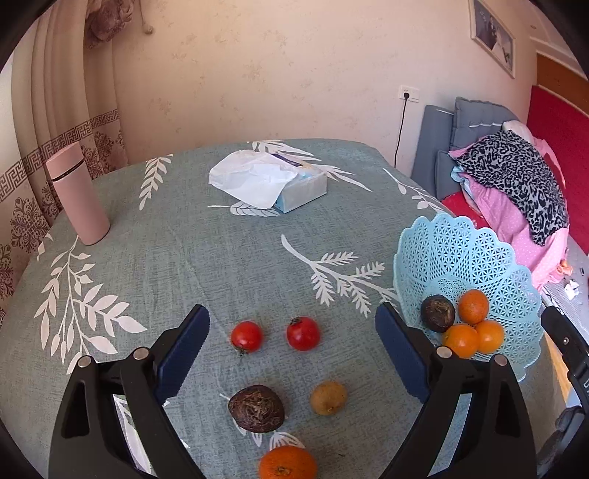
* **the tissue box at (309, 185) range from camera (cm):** 32.2
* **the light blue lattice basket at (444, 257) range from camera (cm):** 24.3
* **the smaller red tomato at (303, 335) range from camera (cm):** 17.3
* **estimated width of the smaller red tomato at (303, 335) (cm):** 2.8
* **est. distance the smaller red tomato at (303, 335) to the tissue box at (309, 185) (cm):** 21.8
